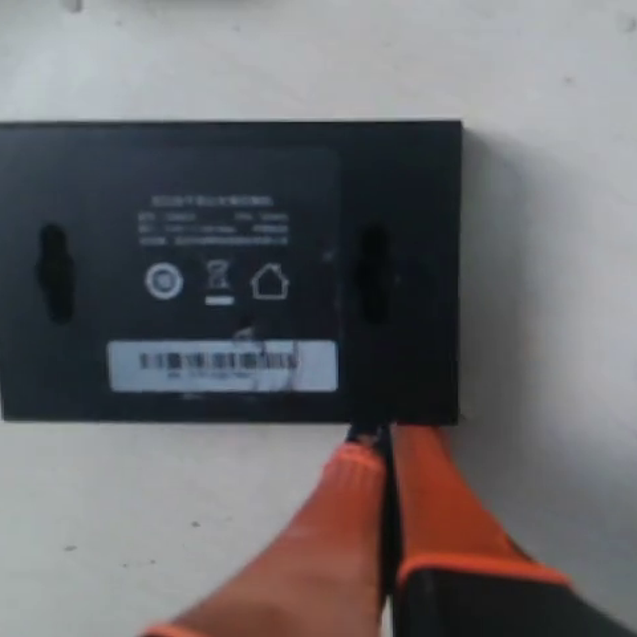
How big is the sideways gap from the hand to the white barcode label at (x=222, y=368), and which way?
left 1.2in
